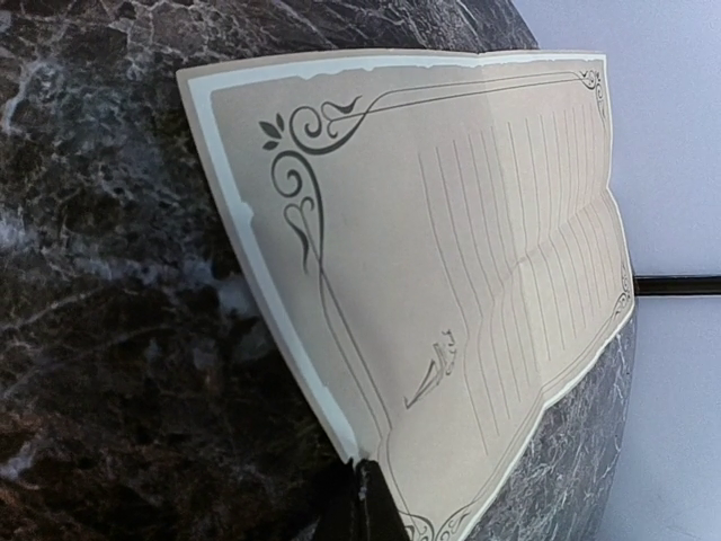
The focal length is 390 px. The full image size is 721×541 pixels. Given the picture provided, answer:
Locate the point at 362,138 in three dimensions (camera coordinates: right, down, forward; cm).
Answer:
(0.3, -3.5, 9.7)

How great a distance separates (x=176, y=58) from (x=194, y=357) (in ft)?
0.205

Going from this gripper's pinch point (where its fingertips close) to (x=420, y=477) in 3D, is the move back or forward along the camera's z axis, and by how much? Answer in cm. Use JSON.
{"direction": "forward", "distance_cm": 2.2}

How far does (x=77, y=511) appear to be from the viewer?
5.1cm

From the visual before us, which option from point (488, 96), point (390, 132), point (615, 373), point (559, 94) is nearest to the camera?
point (390, 132)

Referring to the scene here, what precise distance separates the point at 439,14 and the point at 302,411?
0.161 metres

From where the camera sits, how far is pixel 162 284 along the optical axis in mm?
67

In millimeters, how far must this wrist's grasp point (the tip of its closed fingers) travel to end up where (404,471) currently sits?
23

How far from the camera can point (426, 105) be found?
0.114 meters

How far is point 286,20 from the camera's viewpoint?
8.6 cm

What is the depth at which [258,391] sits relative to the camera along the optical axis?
0.080 metres

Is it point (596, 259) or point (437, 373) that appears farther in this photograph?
point (596, 259)

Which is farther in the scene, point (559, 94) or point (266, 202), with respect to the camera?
point (559, 94)

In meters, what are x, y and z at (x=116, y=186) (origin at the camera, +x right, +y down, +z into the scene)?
(-0.043, -0.016, 0.061)

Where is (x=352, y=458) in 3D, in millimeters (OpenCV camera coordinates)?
(0, 49, 95)

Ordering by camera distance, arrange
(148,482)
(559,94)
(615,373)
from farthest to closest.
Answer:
1. (615,373)
2. (559,94)
3. (148,482)

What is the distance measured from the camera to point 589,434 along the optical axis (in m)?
0.298

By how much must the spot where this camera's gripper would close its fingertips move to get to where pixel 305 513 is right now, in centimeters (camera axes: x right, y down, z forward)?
(-1.4, 0.8, -0.6)

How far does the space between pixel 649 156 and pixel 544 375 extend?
1.093 feet

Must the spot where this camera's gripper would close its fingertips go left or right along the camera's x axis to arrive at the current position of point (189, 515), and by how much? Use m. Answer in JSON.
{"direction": "left", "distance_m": 0.037}

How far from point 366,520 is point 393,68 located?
4.69 inches

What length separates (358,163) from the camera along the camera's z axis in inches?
3.80

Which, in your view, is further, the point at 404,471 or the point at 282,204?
the point at 404,471

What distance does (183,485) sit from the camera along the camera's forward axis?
6.6 cm

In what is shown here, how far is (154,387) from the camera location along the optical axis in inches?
2.55

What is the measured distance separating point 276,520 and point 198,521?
0.021 m

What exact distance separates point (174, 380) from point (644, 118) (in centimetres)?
42.9
